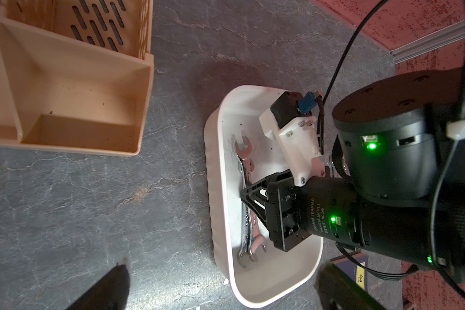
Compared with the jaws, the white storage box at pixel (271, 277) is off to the right.
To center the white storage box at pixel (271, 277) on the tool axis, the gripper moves 3 inches to the right and 7 inches down.
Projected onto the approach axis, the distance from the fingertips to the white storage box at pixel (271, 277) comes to 5 inches.
